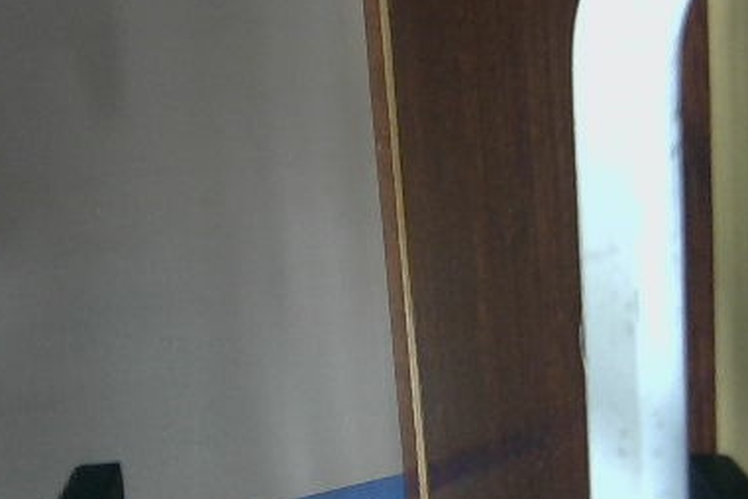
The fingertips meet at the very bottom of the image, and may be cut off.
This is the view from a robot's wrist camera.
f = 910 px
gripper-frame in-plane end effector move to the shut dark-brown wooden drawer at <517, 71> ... 2.9 cm to the right, then 7.0 cm up.
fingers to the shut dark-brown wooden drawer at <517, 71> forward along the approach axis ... 4.9 cm.
